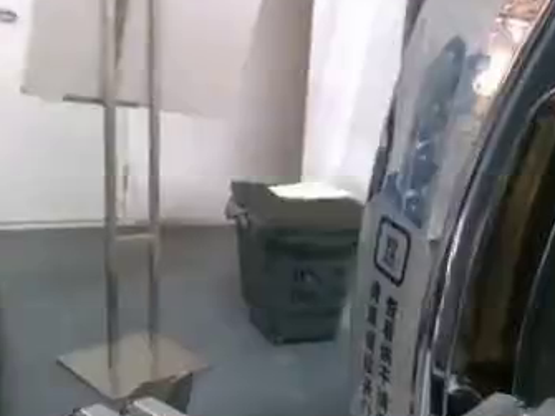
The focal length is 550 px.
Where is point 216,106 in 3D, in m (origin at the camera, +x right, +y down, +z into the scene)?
(-0.158, -0.259, 1.455)

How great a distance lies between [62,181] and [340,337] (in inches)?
78.16

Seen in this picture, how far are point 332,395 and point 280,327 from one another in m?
0.279

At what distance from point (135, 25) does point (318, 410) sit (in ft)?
3.168

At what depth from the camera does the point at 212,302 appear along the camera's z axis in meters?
1.902

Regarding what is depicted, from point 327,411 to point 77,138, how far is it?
2296 millimetres

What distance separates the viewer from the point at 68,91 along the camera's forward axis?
125.9cm

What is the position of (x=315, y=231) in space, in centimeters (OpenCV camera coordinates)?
(10.1, 6.3, 145.1)

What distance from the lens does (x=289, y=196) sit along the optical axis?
1.566 m

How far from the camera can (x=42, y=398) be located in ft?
3.912

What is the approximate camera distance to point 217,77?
4.710ft

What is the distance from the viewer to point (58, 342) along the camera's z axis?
59.04 inches

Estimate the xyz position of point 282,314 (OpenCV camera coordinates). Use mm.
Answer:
(14, 292, 1489)

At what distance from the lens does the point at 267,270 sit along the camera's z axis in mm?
1442

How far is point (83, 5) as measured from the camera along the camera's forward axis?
1.221 m

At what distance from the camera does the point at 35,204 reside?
2914 millimetres

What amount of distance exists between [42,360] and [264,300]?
59.4 centimetres
